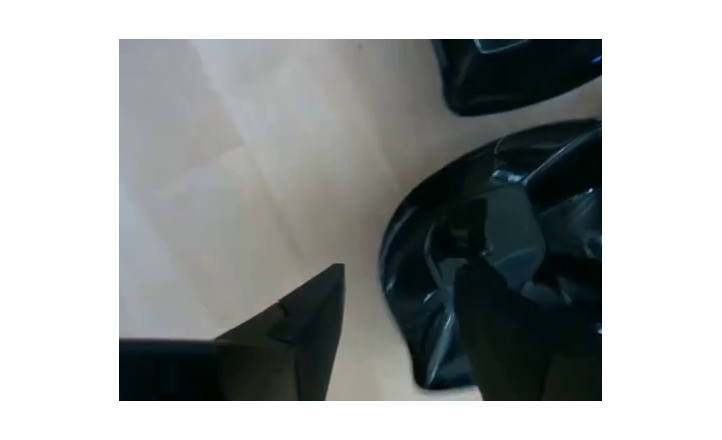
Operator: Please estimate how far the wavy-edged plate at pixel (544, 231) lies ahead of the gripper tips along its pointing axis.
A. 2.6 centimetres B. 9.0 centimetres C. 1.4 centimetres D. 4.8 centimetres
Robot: A.
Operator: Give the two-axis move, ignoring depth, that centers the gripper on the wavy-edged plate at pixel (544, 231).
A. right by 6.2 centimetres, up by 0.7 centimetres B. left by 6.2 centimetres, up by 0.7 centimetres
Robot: A.
